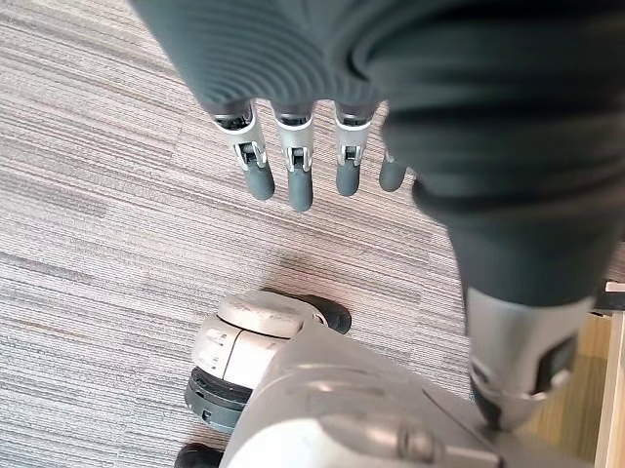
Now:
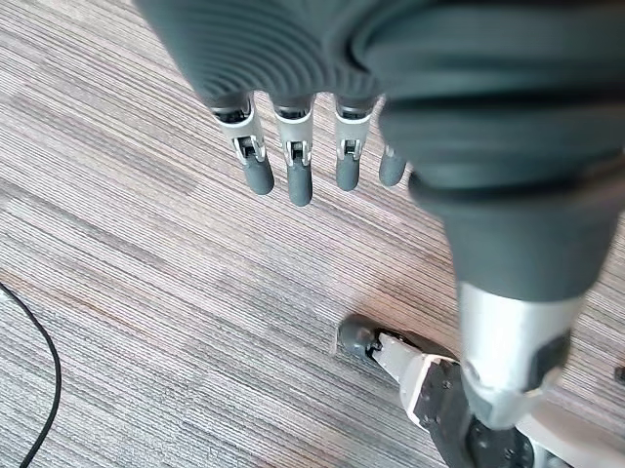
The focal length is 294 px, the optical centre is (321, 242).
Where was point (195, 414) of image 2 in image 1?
[145, 390]
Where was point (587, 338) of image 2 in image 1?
[441, 273]
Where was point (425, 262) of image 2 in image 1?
[313, 239]
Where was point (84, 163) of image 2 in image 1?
[1, 205]
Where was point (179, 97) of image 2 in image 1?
[75, 133]
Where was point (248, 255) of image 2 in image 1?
[165, 259]
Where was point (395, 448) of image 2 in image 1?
hidden
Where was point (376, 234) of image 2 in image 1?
[271, 223]
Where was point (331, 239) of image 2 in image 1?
[234, 233]
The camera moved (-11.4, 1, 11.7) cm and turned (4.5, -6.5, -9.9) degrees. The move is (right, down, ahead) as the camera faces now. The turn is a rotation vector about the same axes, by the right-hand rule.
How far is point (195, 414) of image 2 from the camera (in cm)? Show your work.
Same point in image 1: (145, 390)
Lens distortion: small
With the camera's turn undone = (145, 390) rotated by (-4.5, 6.5, 9.9) degrees = (158, 380)
Shift in x = 158 - 195 = -37 px
Pixels from centre = 158 - 321 = -163 px
Depth = (focal length × move right - pixels from centre × move ahead) / shift = (294 × (-11.4) - (-163) × 11.7) / (-37) = (-3351.6 - (-1907.1)) / (-37) = -1444.5 / (-37) = 39.0 cm
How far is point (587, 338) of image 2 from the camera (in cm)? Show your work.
Same point in image 1: (441, 273)
Lens distortion: small
With the camera's turn undone = (441, 273) rotated by (-4.5, 6.5, 9.9) degrees = (474, 324)
Shift in x = 474 - 587 = -113 px
Pixels from centre = 474 - 321 = 153 px
Depth = (focal length × move right - pixels from centre × move ahead) / shift = (294 × (-11.4) - 153 × 11.7) / (-113) = (-3351.6 - 1790.1) / (-113) = -5141.7 / (-113) = 45.5 cm
